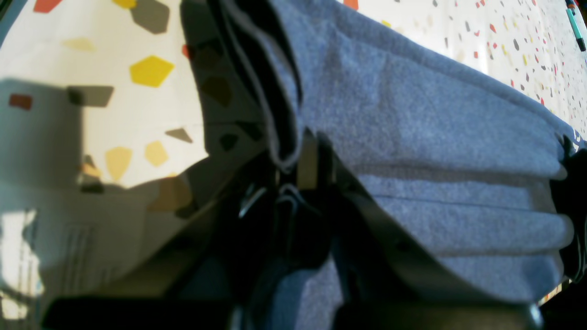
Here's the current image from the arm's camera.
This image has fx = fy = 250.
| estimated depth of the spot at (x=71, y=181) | 0.077 m |
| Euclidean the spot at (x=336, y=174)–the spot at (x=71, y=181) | 0.087 m |
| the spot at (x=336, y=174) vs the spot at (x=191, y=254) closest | The spot at (x=191, y=254) |
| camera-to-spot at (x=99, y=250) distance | 0.079 m |
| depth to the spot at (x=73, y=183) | 0.077 m |
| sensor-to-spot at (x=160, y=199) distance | 0.089 m |
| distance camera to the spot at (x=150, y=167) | 0.089 m |
